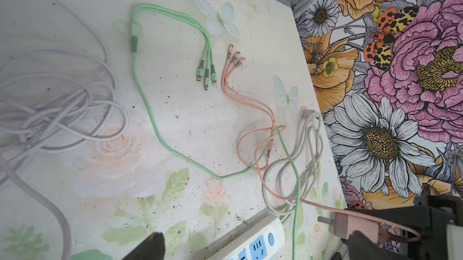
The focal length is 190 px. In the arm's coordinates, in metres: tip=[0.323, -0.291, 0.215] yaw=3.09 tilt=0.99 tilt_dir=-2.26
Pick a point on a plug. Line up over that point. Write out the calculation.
Plug: pixel (345, 223)
Spot straight below the gripper: (149, 213)
Offset right in the image ≈ 0.153 m
Offset up in the image ≈ -0.008 m
Image right, in the arm's axes = (cos(yaw), sin(yaw)) = (cos(3.09), sin(3.09)) = (-0.999, 0.052)
Image up, in the arm's axes = (-sin(yaw), cos(yaw)) = (-0.052, -0.999)
Move = offset right * image right + offset up * image up = 0.153 * (-0.999, 0.052) + (-0.008) * (-0.052, -0.999) = (-0.152, 0.016) m
Target = tip + move = (0.323, -0.291) + (-0.152, 0.016) = (0.171, -0.275) m
Length of the move = sqrt((-0.152)^2 + 0.016^2) = 0.153 m
Lined up already (within 0.02 m)? 0.153 >= 0.02, so no
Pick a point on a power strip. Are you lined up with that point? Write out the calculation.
Power strip: pixel (246, 253)
Spot straight below the gripper: (149, 213)
Offset right in the image ≈ 0.140 m
Offset up in the image ≈ -0.064 m
Image right, in the arm's axes = (cos(yaw), sin(yaw)) = (cos(3.09), sin(3.09)) = (-0.999, 0.052)
Image up, in the arm's axes = (-sin(yaw), cos(yaw)) = (-0.052, -0.999)
Move = offset right * image right + offset up * image up = 0.140 * (-0.999, 0.052) + (-0.064) * (-0.052, -0.999) = (-0.137, 0.071) m
Target = tip + move = (0.323, -0.291) + (-0.137, 0.071) = (0.186, -0.220) m
Length of the move = sqrt((-0.137)^2 + 0.071^2) = 0.154 m
Lined up (within 0.02 m)? 0.154 >= 0.02, so no
